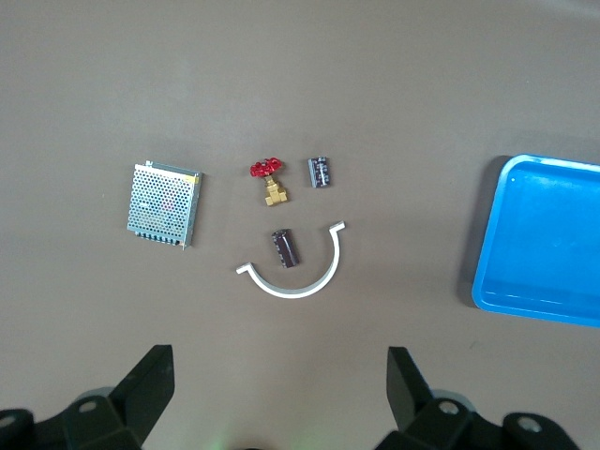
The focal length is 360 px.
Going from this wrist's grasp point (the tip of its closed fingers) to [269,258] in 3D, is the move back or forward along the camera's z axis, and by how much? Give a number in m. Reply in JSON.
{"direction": "forward", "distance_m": 0.474}

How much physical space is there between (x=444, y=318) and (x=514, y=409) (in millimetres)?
230

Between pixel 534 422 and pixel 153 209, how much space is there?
0.595 metres

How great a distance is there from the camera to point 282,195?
59.5 cm

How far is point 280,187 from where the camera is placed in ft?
2.015

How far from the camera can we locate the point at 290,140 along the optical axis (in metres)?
0.601

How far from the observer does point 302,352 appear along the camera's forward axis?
66.7 cm

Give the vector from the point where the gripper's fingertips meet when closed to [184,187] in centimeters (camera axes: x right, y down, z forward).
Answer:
(-18.1, -13.0, 42.1)

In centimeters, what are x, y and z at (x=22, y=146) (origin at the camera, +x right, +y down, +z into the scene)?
(-48.0, -14.1, 61.6)

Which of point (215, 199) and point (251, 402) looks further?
point (251, 402)

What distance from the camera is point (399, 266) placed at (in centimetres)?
63.4

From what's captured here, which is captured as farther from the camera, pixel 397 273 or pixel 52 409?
pixel 52 409

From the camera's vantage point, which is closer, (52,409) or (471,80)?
(471,80)

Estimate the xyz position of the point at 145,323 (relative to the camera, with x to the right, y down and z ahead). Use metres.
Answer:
(-0.290, 0.175, 0.666)

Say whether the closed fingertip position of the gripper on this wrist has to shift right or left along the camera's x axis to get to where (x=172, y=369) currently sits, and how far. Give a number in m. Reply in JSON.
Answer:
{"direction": "left", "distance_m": 0.046}

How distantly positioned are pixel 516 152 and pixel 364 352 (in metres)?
0.433

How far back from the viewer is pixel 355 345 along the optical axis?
0.662 meters

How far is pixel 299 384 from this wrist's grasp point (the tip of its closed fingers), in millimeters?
564

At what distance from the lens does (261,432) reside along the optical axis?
2.293 ft

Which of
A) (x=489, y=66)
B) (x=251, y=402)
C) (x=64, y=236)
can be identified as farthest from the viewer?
(x=251, y=402)

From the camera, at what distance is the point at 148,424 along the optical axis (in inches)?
5.00

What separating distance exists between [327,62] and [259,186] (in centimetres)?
22.8

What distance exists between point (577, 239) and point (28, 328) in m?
1.000

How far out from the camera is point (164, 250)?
64.1 centimetres

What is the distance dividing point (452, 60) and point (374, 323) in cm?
46.0

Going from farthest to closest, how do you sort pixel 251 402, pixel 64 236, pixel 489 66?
pixel 251 402, pixel 64 236, pixel 489 66

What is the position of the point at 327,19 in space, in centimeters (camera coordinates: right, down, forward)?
(3.9, -33.0, 56.8)
